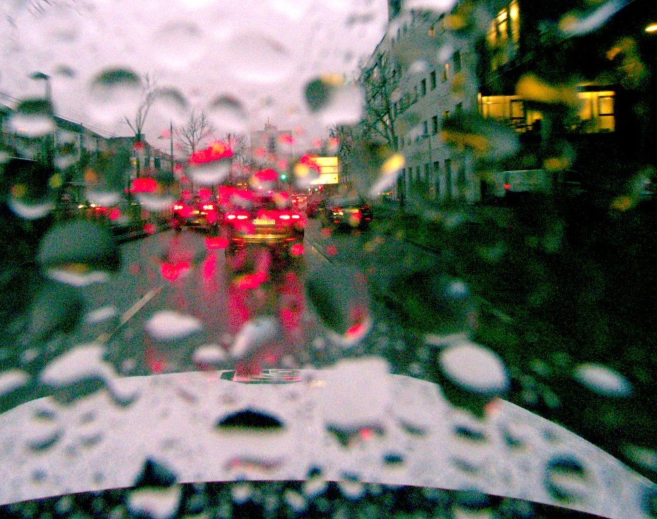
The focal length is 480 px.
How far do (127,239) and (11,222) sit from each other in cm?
560

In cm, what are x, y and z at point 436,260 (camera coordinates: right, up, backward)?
(215, 4, -1054)

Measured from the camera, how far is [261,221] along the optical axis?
34.3 feet

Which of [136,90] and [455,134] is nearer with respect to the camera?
[136,90]

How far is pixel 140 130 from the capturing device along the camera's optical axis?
69.5 ft

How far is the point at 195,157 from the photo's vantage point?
33346 mm

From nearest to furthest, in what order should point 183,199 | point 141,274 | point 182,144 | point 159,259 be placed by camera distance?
point 141,274, point 159,259, point 183,199, point 182,144

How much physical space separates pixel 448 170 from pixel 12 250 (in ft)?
103

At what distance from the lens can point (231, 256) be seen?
34.1 feet

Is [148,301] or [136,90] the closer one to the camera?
[148,301]

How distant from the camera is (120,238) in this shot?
1562 cm

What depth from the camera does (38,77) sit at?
38.3ft

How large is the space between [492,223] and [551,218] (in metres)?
5.83

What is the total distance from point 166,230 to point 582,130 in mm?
27049

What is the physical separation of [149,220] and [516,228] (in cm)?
1514

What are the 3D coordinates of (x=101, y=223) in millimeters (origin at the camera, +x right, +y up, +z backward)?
(-7169, 1072, -14424)

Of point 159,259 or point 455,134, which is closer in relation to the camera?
point 159,259

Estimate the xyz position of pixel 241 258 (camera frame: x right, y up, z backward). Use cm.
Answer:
(-190, 3, -1042)

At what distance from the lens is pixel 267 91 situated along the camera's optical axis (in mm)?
43747

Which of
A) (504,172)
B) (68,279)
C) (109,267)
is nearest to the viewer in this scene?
(68,279)

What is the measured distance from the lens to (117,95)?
786 inches

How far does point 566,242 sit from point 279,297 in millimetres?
5447

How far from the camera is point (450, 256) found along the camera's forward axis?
35.7ft
